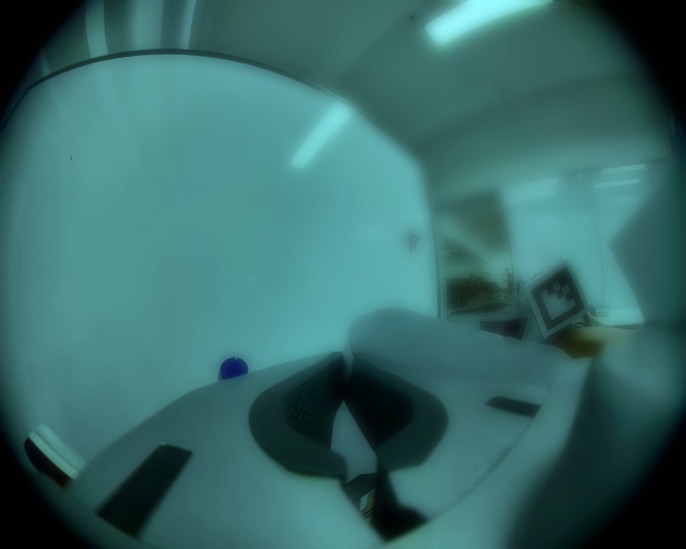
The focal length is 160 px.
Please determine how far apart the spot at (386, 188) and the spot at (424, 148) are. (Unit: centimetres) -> 285.7
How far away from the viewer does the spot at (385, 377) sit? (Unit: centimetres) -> 7.2
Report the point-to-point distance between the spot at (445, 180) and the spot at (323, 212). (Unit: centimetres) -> 268.9
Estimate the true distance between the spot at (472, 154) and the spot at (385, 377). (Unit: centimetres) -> 291.9
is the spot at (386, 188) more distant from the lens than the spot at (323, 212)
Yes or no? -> yes
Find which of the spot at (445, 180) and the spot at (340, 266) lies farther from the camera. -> spot at (445, 180)
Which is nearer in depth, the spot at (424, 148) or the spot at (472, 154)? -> spot at (472, 154)
